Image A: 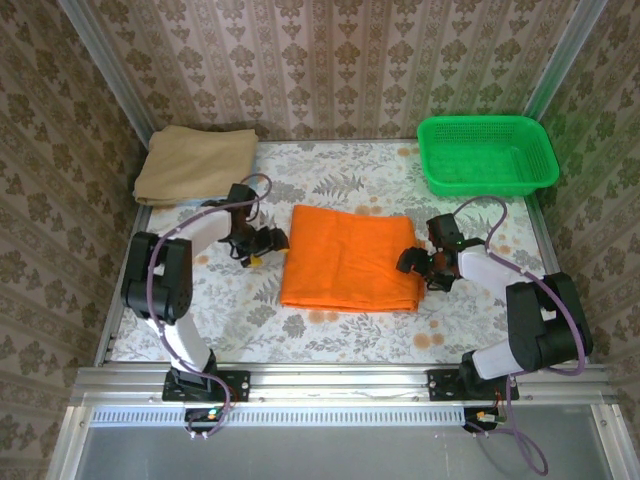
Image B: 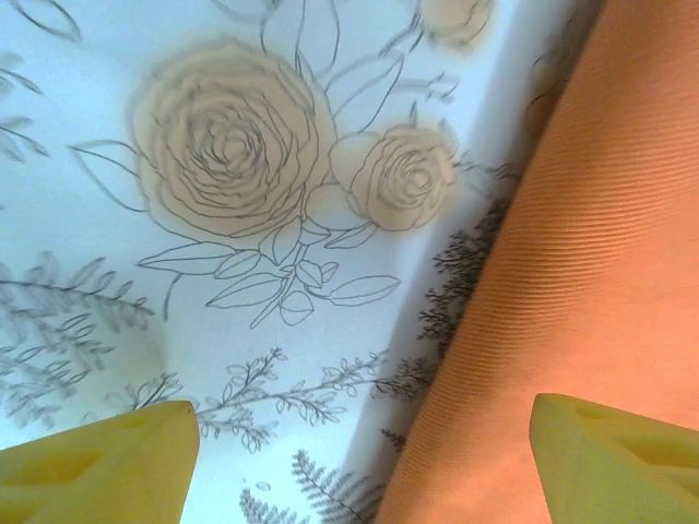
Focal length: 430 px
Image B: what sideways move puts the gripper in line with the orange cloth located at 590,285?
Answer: 2.2 inches right
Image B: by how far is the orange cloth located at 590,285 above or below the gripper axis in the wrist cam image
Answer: 0.9 inches up
